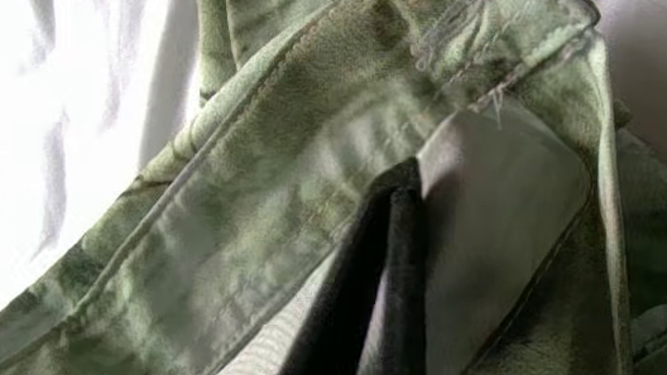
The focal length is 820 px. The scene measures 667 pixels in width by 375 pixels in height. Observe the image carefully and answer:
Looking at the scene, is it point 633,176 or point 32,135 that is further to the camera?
point 32,135

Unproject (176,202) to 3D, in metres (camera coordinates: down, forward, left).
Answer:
(0.003, 0.156, 0.027)

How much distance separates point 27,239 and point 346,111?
0.232 metres

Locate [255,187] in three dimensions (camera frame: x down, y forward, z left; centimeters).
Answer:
(0.0, 14.8, 1.3)

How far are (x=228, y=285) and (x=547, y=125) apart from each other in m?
0.068

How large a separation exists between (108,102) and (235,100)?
13.1cm

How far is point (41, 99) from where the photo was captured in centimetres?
30.1

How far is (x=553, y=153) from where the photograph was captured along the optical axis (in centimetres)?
10.9

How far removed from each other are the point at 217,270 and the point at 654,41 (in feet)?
0.287

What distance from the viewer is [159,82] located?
24.5cm

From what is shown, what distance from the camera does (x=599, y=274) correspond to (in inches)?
4.14

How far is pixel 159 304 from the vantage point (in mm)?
162

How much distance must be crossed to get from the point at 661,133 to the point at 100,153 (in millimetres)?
190

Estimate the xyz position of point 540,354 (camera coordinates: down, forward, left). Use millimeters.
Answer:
(22, 103, -27)

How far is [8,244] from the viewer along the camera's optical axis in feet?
1.155

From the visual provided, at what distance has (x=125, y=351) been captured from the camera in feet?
0.554

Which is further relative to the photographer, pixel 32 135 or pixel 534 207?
pixel 32 135

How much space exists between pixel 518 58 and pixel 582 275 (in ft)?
0.112

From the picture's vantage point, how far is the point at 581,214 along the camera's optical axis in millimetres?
109

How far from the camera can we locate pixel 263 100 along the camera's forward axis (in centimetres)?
14.2
